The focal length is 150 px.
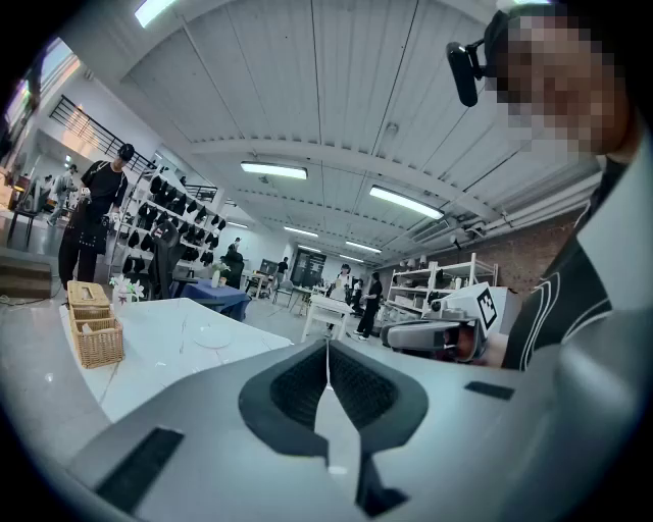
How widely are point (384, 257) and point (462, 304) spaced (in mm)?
5077

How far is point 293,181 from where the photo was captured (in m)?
3.062

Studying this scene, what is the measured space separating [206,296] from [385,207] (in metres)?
3.487

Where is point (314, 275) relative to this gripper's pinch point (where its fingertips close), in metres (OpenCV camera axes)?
(-0.333, 0.339, 4.757)

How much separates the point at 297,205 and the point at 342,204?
4.189 feet

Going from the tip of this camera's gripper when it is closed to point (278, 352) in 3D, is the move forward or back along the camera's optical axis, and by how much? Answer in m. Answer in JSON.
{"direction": "back", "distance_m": 0.025}

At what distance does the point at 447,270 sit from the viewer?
236.4 centimetres

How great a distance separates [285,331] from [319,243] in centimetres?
310.2

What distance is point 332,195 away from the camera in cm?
328.8

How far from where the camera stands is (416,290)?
313.5 cm

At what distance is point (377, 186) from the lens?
204.0cm

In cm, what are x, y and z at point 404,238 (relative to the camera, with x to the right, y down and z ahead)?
(217.4, -69.9, 388.9)

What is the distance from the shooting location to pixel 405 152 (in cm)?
163.2

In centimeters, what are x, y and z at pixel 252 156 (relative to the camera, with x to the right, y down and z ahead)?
(-135.7, -201.5, 238.0)

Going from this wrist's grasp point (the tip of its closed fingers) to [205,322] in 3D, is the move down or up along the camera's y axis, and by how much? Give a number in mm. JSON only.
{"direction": "down", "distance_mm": 222}

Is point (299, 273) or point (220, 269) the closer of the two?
point (220, 269)

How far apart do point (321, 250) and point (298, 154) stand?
3.247 m

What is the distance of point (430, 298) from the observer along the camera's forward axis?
2541 mm

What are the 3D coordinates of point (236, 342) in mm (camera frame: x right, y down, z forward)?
(-363, 323, 538)

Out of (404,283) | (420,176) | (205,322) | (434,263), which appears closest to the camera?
(205,322)

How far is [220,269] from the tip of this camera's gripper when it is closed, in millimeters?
1953

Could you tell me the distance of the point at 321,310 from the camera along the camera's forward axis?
8.376 ft

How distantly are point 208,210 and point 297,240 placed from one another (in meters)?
2.822

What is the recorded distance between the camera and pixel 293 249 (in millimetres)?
5043

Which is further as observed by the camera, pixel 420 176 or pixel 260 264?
pixel 260 264

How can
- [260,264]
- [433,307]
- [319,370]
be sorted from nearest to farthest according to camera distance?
1. [319,370]
2. [433,307]
3. [260,264]
